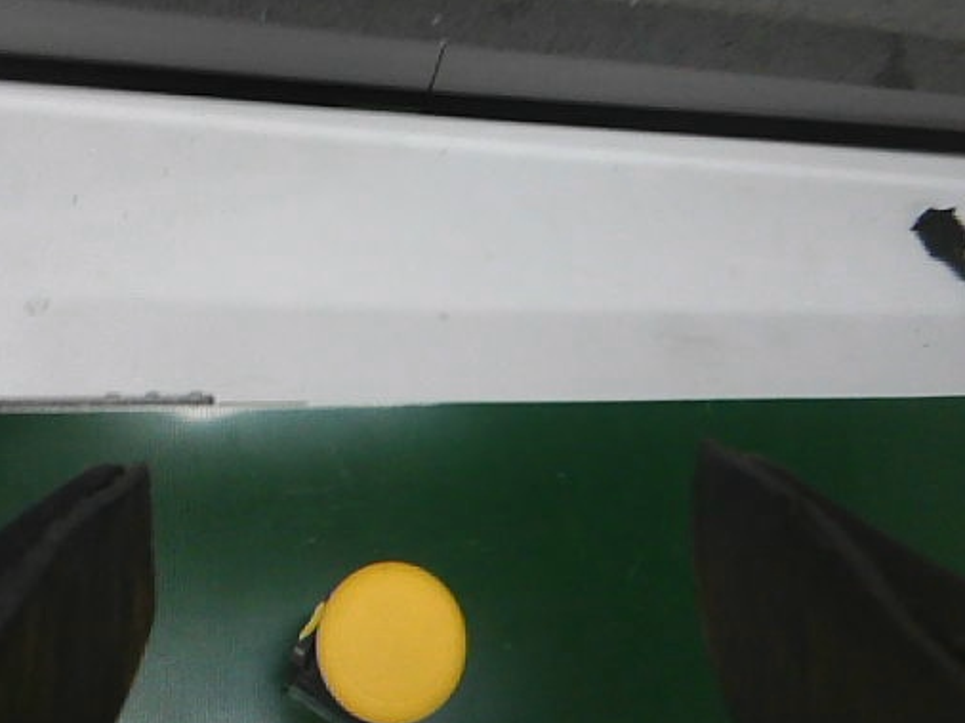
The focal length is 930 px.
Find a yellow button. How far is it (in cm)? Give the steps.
Pixel: (391, 628)
Edge pixels: (317, 644), (466, 644)
Size in pixels = 466 − 317 = 149 px
Real size ≈ 3.8 cm
Distance = focal length × real size ÷ size in pixels = 930 × 3.8 ÷ 149 = 23.7 cm
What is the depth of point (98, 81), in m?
0.461
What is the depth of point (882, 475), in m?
0.367
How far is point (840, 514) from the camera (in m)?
0.090
